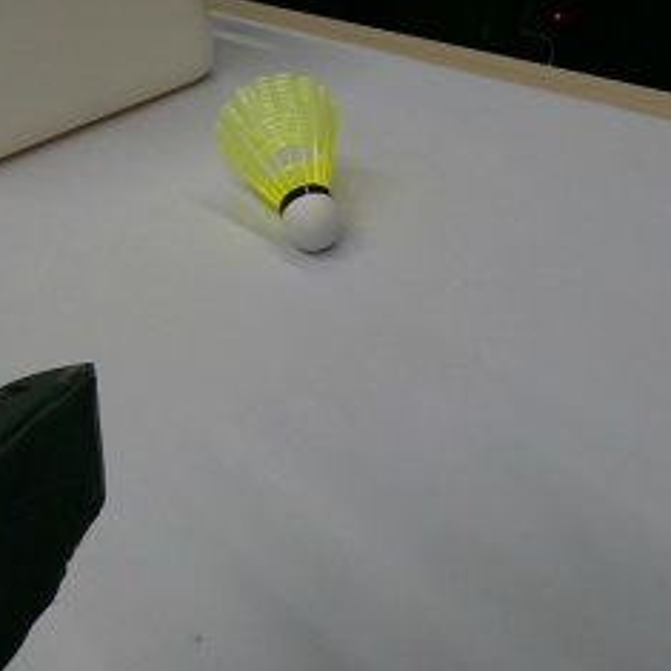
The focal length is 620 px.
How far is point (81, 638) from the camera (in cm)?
16.5
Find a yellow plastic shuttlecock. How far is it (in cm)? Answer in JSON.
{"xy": [278, 124], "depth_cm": 29.1}
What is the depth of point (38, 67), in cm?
36.2
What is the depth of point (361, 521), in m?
0.19
